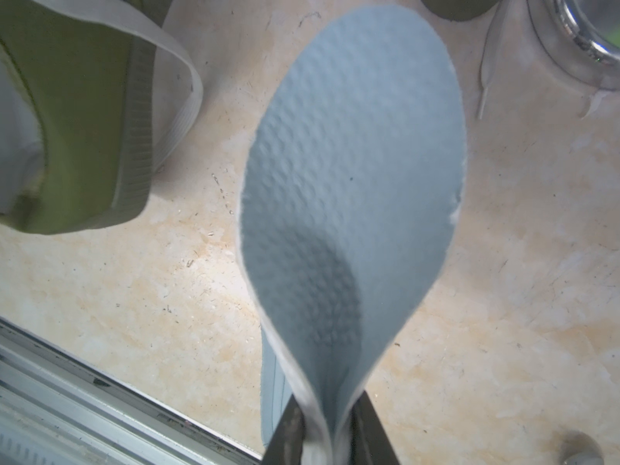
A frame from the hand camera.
How much farther from the viewer is point x=193, y=264 than point x=584, y=164? About 7.4 centimeters
Let me know the depth of point x=223, y=384. About 25.9 centimeters
If I'm looking through this camera, how far away is point x=364, y=450? About 6.3 centimeters
distance from camera to point x=607, y=256? About 17.7 centimeters
depth from camera for point x=526, y=50 About 17.3 centimeters
How far off is point x=193, y=264 from point x=364, y=450? About 22.1 centimeters
please estimate depth for point x=29, y=396 About 30.4 centimeters
